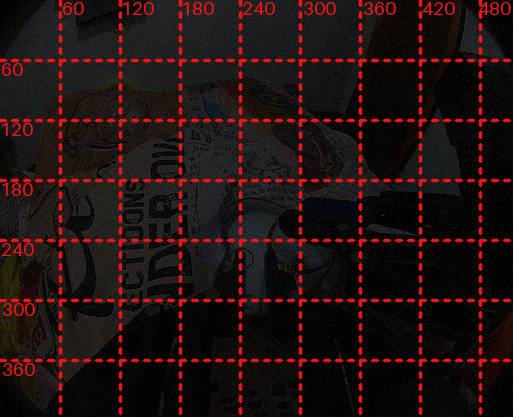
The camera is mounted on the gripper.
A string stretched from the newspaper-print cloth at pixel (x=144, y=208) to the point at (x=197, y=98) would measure 48.3 centimeters.
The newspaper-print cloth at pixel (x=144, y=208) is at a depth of 17.4 centimeters.
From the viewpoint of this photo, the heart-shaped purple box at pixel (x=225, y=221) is 16.2 centimeters away.
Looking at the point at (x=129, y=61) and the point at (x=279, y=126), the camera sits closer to the point at (x=279, y=126).
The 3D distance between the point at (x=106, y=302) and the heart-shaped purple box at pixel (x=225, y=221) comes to 12.5 centimeters.
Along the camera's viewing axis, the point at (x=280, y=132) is 40.4 centimeters out.
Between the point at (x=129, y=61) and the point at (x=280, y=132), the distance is 105.3 centimeters.
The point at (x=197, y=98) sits 51.6 centimeters from the camera.
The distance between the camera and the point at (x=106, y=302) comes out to 10.9 centimeters.
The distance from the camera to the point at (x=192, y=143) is 23.3 centimeters.
